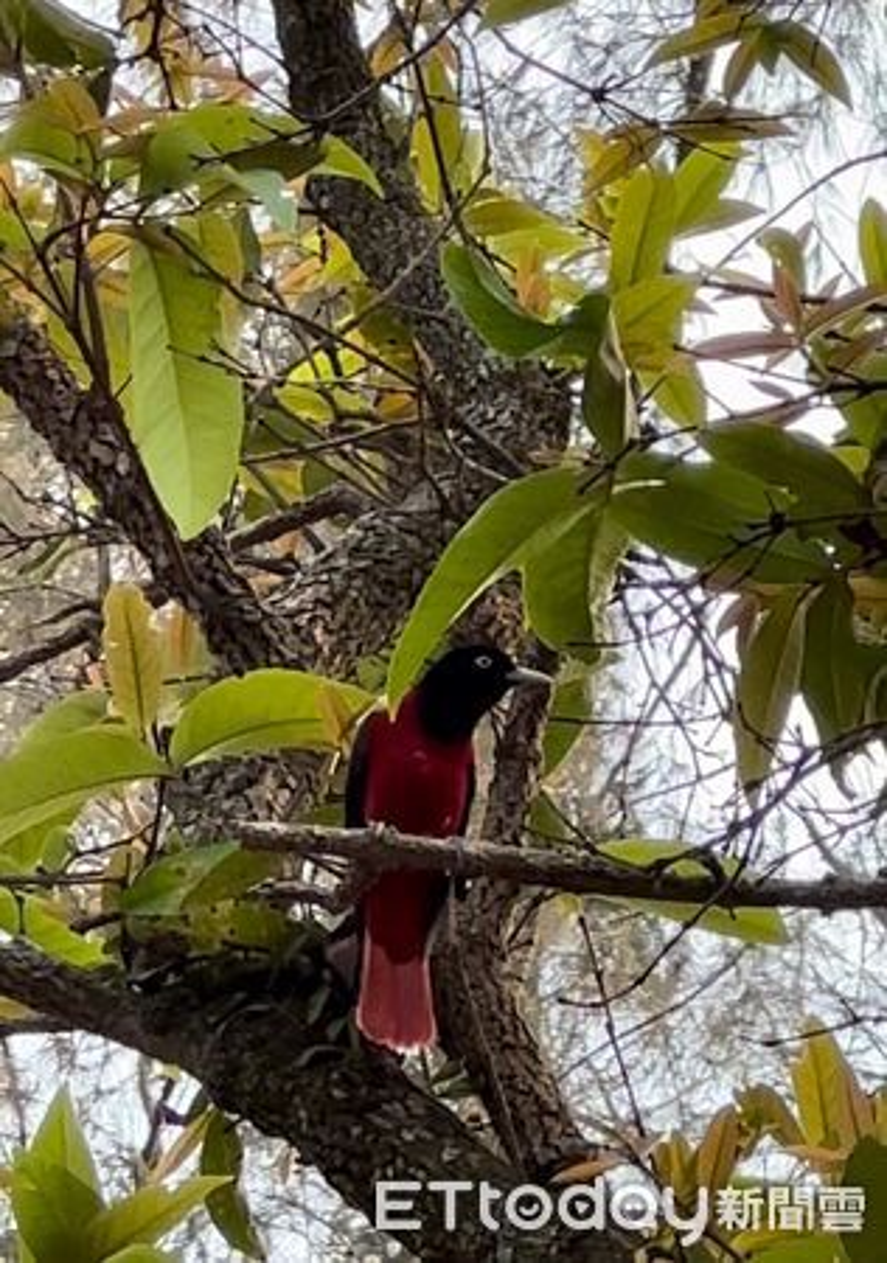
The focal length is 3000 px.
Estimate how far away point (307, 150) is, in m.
1.450
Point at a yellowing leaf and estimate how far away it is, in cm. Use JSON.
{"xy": [133, 655], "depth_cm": 151.2}
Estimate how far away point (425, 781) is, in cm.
205.7
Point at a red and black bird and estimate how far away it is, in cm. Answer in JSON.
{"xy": [428, 806], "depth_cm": 204.8}
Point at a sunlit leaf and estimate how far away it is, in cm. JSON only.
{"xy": [181, 385], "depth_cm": 147.2}
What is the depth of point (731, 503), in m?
1.263
